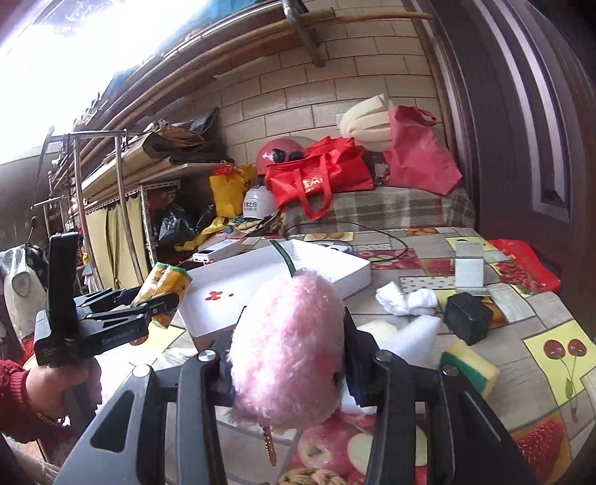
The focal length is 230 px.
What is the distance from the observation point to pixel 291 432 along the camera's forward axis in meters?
0.15

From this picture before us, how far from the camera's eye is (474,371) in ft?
0.41

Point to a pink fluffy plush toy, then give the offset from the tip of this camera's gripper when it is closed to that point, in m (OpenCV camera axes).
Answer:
(287, 343), offset (-0.004, -0.005, -0.054)

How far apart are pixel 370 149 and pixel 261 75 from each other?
0.81 meters

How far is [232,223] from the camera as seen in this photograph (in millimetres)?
1115

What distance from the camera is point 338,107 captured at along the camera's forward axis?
99.3cm

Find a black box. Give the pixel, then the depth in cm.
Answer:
(469, 323), 19.7 cm

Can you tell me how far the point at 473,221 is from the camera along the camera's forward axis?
638 mm

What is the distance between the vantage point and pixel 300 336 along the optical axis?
77 millimetres

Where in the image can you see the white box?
(224, 295)

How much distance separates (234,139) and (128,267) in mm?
1047

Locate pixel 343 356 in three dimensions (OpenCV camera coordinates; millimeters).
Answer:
(20, 42, 86)

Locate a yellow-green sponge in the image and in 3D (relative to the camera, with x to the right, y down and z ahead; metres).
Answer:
[471,368], at (0.145, 0.094, 0.129)

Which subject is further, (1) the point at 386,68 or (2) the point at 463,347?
(1) the point at 386,68

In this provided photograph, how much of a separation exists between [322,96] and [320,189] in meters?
0.62

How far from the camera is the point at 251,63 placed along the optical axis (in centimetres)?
102.1

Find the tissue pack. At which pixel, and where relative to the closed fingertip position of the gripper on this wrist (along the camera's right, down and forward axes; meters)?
[166, 284], offset (-0.152, 0.000, 0.109)

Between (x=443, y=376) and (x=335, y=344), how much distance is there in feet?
0.15

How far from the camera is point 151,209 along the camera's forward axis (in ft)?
3.53

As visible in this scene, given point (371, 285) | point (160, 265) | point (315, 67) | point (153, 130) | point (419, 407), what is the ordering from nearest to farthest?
point (419, 407) < point (160, 265) < point (371, 285) < point (153, 130) < point (315, 67)

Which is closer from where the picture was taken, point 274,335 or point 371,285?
point 274,335

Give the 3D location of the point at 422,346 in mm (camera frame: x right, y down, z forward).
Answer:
(97, 71, 145)
